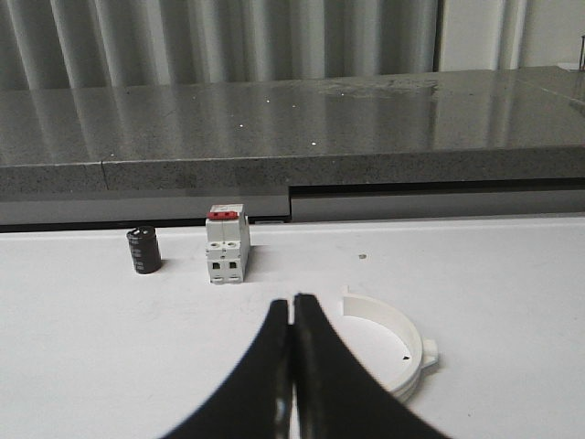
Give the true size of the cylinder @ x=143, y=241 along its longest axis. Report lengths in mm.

I'd put the cylinder @ x=143, y=241 at 53 millimeters.

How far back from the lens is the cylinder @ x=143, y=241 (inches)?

19.1 inches from the camera.

